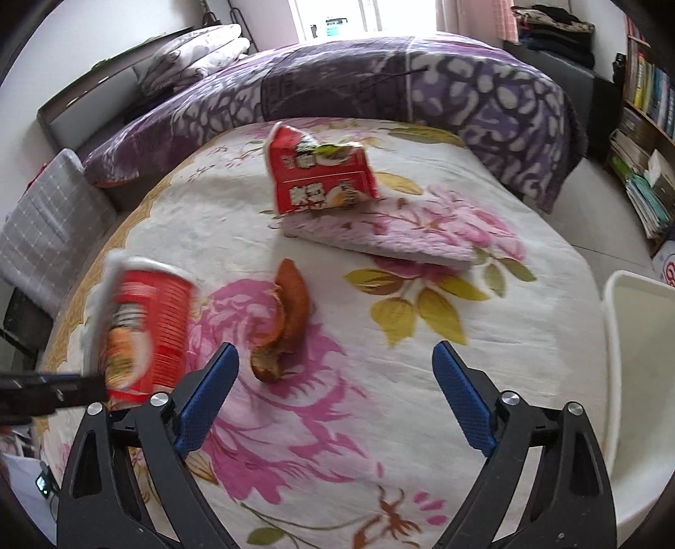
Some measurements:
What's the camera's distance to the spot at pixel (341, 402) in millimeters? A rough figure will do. Approximately 131 mm
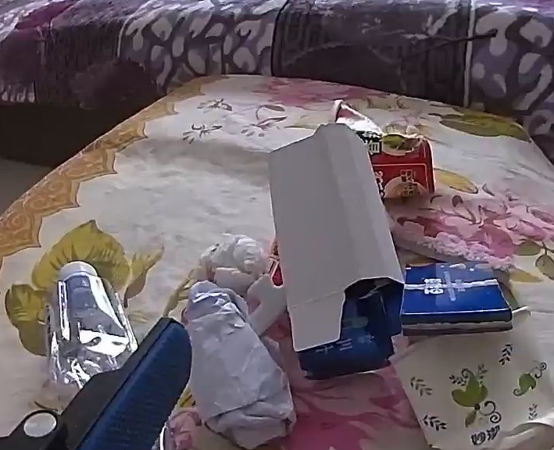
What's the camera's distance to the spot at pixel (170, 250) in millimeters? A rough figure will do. Approximately 382 mm
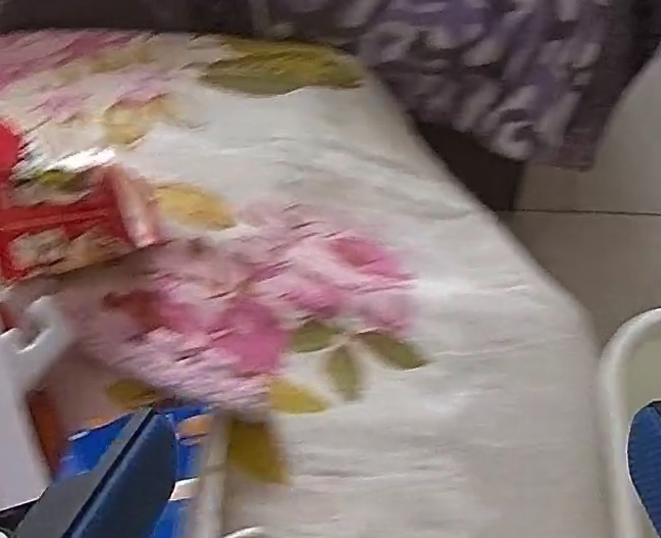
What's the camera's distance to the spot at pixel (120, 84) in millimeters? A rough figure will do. Approximately 385 mm
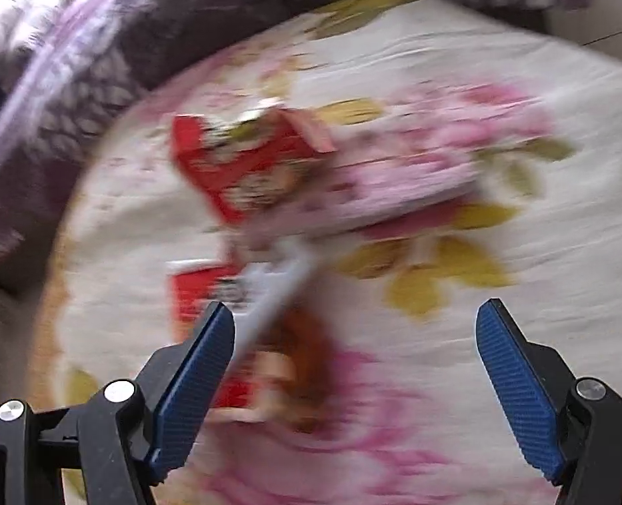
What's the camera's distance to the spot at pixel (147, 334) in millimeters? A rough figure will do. Approximately 287 mm
